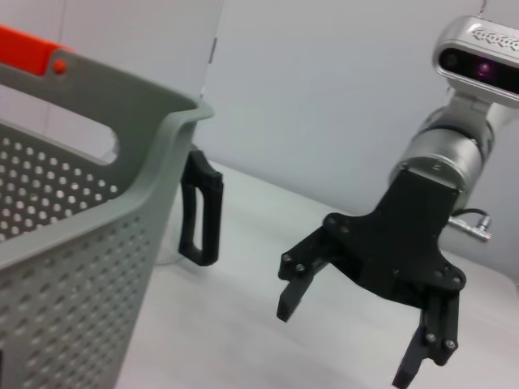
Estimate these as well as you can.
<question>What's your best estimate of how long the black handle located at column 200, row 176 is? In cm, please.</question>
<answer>10</answer>
